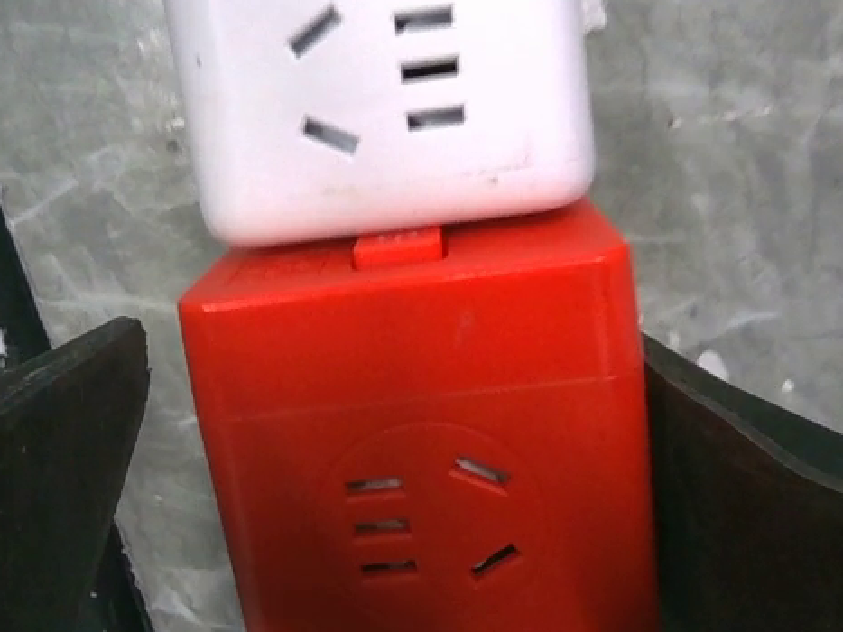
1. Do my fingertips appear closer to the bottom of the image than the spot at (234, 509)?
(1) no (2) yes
(1)
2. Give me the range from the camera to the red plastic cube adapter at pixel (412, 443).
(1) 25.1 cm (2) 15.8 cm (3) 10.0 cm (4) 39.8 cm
(3)
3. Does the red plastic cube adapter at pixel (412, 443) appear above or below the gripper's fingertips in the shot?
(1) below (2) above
(1)
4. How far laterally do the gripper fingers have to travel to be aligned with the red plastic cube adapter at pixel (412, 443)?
right by 0.8 cm
